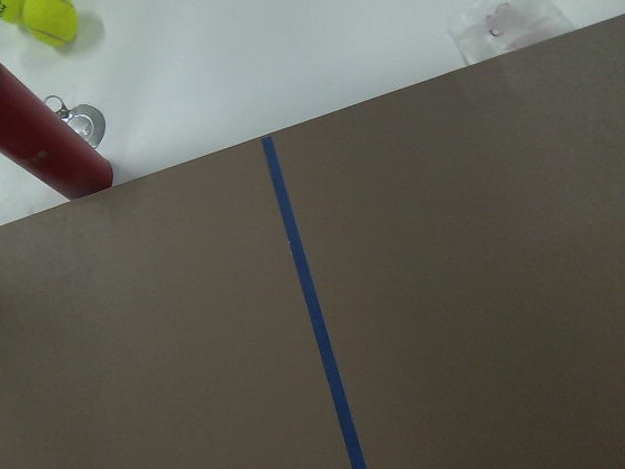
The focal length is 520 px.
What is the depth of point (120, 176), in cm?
57.1
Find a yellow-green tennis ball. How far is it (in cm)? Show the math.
Pixel: (49, 19)
Edge pixels: (23, 23), (77, 23)
Span in pixels = 77 - 23 = 54 px
Physical span ≈ 6.3 cm
Depth = focal length * physical span / span in pixels = 520 * 6.3 / 54 = 60.7 cm
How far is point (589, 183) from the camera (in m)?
0.40
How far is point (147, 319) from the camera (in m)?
0.44
